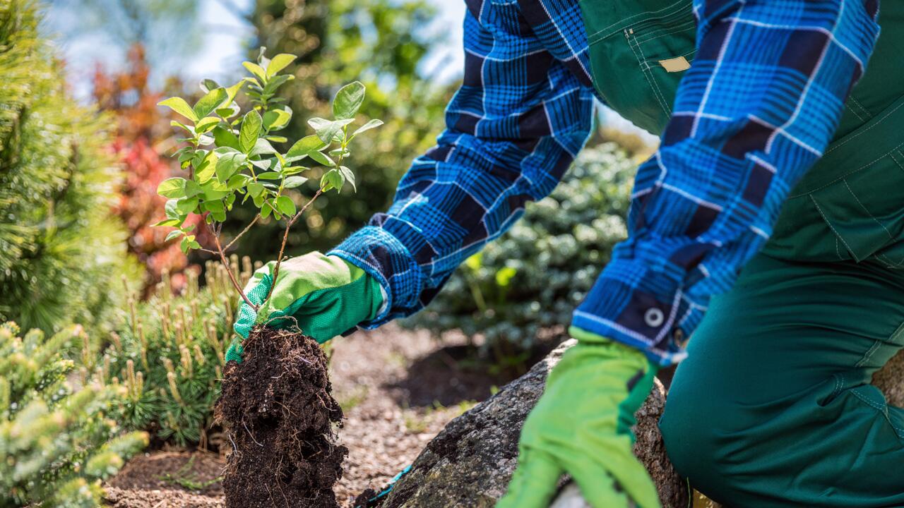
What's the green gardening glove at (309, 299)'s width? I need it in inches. 3.9 in
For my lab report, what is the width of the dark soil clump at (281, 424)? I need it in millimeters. 126 mm
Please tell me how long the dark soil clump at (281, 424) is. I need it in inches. 7.3 in
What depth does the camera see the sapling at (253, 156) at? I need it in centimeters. 96.8 cm
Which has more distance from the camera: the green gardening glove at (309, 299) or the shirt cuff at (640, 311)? The green gardening glove
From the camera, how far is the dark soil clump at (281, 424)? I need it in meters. 0.999 m
